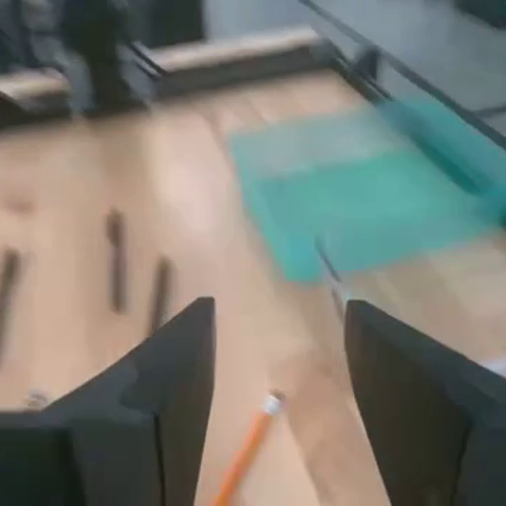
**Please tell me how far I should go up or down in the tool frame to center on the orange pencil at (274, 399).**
17.1 cm down.

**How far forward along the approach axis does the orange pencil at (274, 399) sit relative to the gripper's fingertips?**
19.0 cm.

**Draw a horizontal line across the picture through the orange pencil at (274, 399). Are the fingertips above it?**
Yes.

